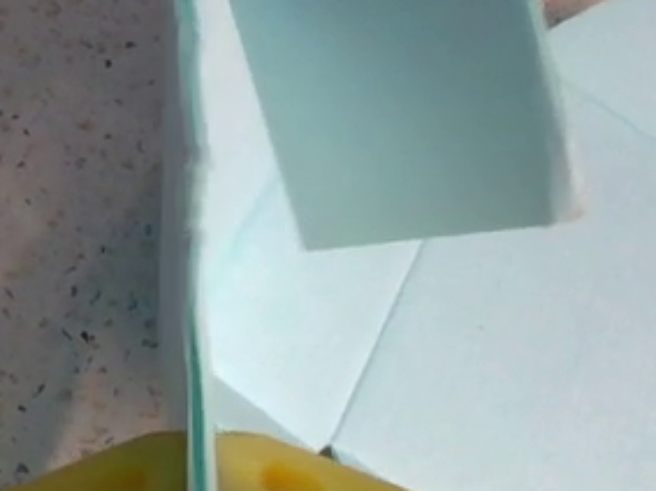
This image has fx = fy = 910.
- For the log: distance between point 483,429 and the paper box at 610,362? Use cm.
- 4.1 cm
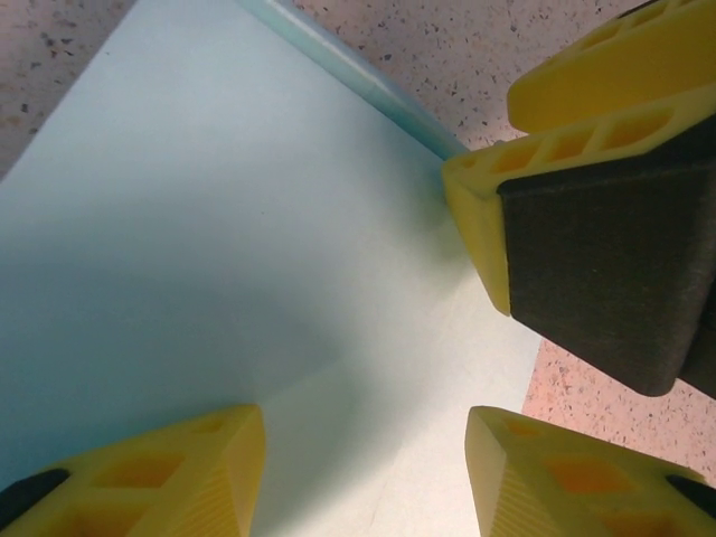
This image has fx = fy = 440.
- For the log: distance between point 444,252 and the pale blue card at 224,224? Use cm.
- 6.1 cm
